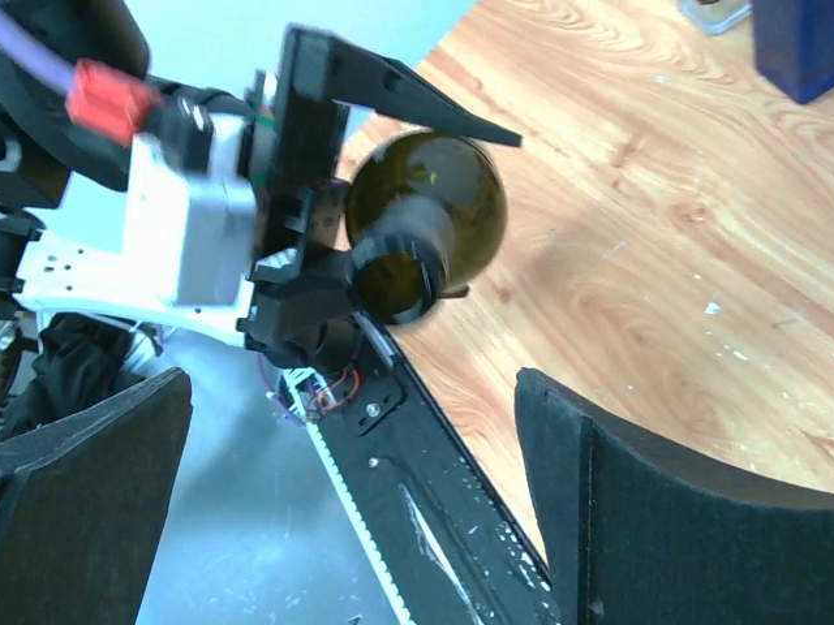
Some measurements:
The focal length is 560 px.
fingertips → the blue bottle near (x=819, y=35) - 17.4 in
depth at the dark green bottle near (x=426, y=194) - 9.4 in
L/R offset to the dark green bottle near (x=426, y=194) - 1.1 in to the right
